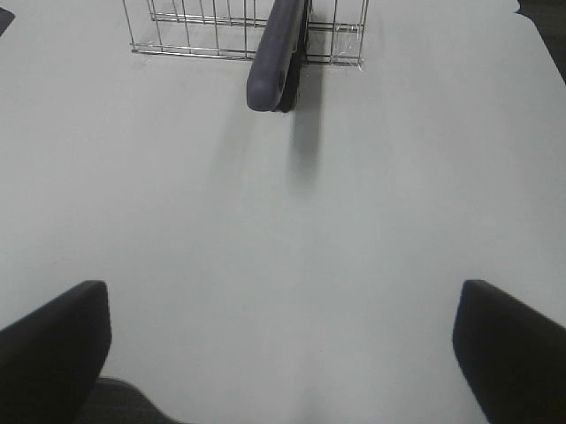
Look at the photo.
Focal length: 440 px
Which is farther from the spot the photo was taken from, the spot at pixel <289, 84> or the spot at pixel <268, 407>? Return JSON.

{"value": "spot at pixel <289, 84>"}

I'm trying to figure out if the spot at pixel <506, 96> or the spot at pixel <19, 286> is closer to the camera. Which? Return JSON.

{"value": "spot at pixel <19, 286>"}

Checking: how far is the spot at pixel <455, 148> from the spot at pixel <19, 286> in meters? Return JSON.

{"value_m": 0.435}

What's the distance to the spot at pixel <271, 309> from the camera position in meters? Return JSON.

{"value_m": 0.359}

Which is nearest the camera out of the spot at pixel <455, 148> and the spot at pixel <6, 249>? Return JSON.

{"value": "spot at pixel <6, 249>"}

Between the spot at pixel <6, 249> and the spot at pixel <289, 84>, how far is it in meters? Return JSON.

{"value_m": 0.329}

